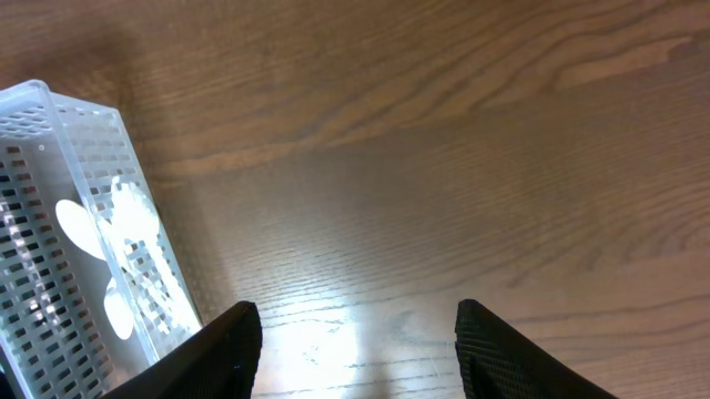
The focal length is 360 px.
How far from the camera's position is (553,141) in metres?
0.336

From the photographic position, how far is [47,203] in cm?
36.1

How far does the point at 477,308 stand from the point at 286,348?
338mm

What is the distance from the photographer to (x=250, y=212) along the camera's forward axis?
36.1 centimetres

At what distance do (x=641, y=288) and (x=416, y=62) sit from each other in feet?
1.028

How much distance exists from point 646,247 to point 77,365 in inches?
22.27

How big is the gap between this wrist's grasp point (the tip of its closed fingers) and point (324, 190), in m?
0.264

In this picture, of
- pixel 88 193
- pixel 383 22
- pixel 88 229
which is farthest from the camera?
pixel 88 229

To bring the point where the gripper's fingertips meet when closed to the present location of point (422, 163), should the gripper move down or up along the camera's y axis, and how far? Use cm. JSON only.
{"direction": "up", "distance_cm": 6.8}

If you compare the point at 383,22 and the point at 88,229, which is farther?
the point at 88,229

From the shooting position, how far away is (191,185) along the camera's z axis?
36.0 centimetres

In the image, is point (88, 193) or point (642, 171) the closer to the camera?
point (88, 193)

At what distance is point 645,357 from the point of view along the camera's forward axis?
36.2 centimetres

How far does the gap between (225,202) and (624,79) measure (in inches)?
15.46

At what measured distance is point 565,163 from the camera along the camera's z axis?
33.8 cm

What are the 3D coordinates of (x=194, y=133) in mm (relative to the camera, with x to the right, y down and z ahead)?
(-154, -63, 352)

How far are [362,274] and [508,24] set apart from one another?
27.1 centimetres

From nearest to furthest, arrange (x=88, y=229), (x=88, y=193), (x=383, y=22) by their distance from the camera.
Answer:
(x=88, y=193) < (x=383, y=22) < (x=88, y=229)

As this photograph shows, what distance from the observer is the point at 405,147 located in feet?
1.128

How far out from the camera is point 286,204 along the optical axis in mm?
358

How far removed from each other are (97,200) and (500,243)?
0.357m

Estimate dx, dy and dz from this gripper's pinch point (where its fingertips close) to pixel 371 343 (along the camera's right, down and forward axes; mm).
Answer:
(20, 117, 281)

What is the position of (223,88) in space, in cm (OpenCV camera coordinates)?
(-12.3, -10.5, 34.4)

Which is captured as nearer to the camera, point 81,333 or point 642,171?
point 642,171

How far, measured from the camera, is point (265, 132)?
1.142 feet

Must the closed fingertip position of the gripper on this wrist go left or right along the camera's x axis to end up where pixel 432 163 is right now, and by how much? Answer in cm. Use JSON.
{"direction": "right", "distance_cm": 7.7}

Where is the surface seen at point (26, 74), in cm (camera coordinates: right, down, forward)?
(-32.0, -12.1, 35.1)
